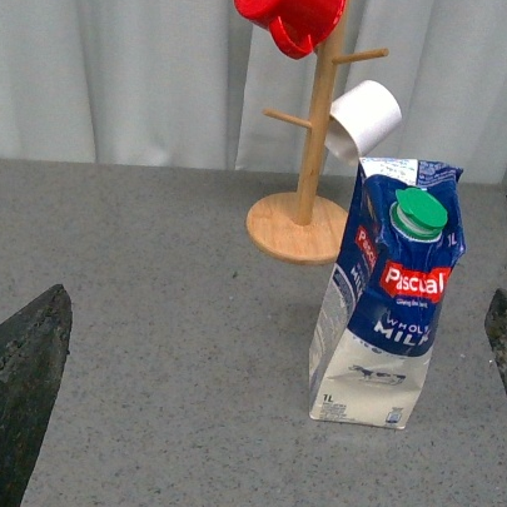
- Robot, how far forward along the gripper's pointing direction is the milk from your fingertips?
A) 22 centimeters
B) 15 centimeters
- B) 15 centimeters
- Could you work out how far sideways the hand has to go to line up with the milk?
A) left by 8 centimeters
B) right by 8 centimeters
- B) right by 8 centimeters
